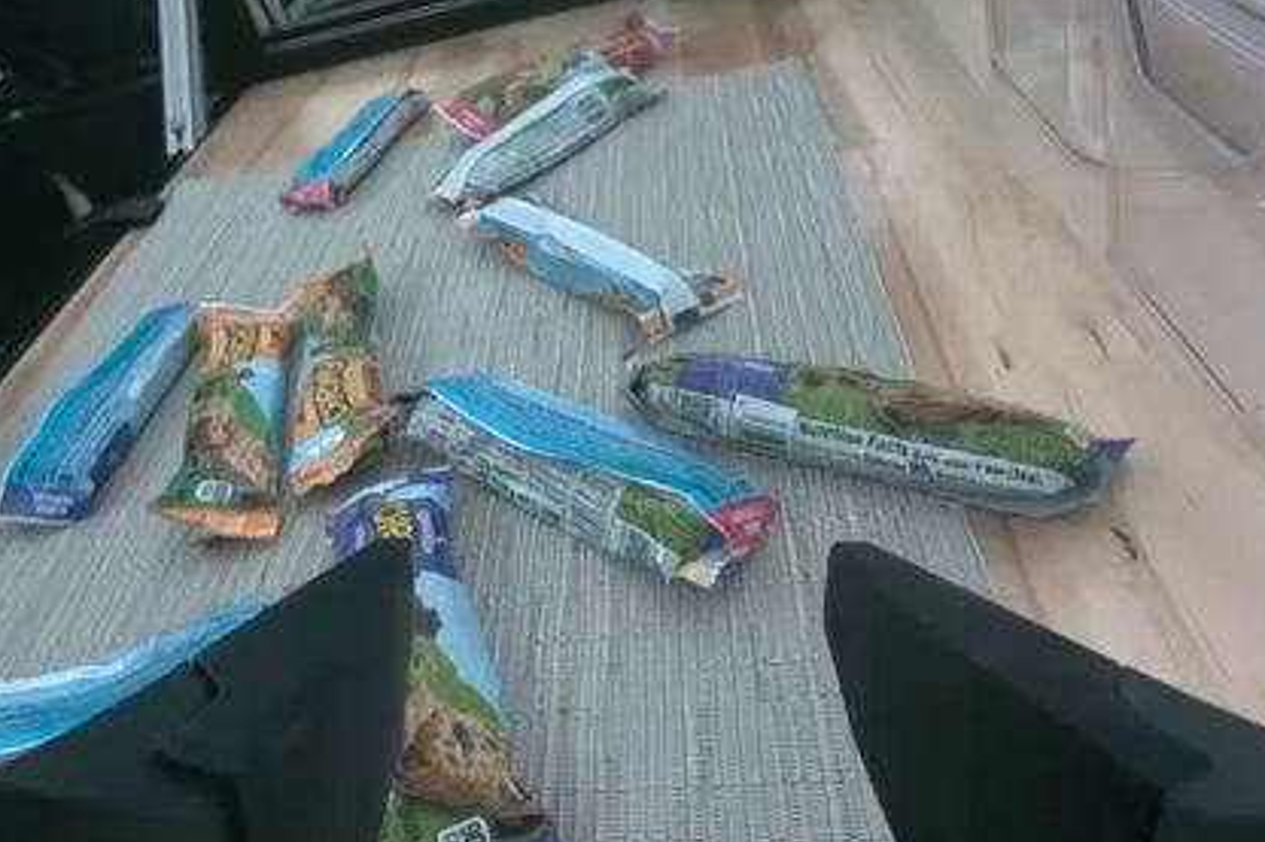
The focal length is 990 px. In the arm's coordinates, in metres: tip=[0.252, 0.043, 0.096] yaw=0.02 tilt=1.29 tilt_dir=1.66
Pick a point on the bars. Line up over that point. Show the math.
Bars: at (588, 475)
Going straight down, the gripper lands: below the image
Error right in the image ≈ -0.017 m
Error up in the image ≈ 0.134 m
Image right, in the arm's axes = (cos(yaw), sin(yaw)) = (cos(0.02), sin(0.02)) = (1.000, 0.020)
Image up, in the arm's axes = (-sin(yaw), cos(yaw)) = (-0.020, 1.000)
Move = error right × image right + error up × image up = -0.017 × (1.000, 0.020) + 0.134 × (-0.020, 1.000) = (-0.020, 0.134) m
Goal = tip + move = (0.252, 0.043) + (-0.020, 0.134) = (0.232, 0.177) m
Distance to move = √((-0.020)² + 0.134²) = 0.135 m
Lined up before the move (within 0.02 m)? 0.135 ≥ 0.02, so no
